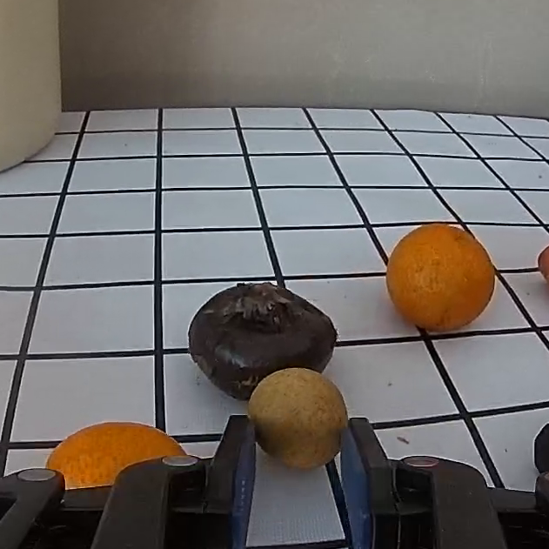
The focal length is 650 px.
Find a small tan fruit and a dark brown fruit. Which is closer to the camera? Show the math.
Small tan fruit: pixel (297, 411), depth ≈ 14.7 cm
Dark brown fruit: pixel (248, 333), depth ≈ 19.3 cm
Compare the depths: 14.7 < 19.3
Closer: small tan fruit
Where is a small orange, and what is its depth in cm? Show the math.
Position in the image: (441, 277)
Endpoints: (401, 239), (478, 316)
Apparent size = √((478 - 401)² + (316 - 239)²) = 109 px
Real size ≈ 3.9 cm
Depth = focal length · real size / apparent size = 650 · 3.9 / 109 = 23.3 cm
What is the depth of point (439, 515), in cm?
8.4
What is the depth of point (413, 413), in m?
0.201
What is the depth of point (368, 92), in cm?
46.4
